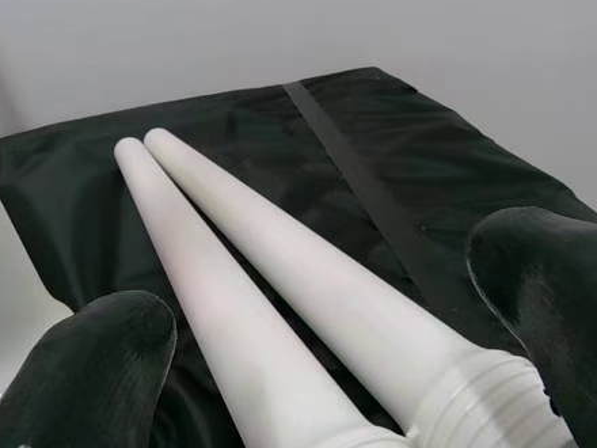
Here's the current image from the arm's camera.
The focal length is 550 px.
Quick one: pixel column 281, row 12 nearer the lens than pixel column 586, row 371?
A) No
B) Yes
A)
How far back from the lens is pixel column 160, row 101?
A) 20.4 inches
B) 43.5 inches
A)
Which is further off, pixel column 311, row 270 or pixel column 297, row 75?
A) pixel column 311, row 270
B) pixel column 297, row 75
B)
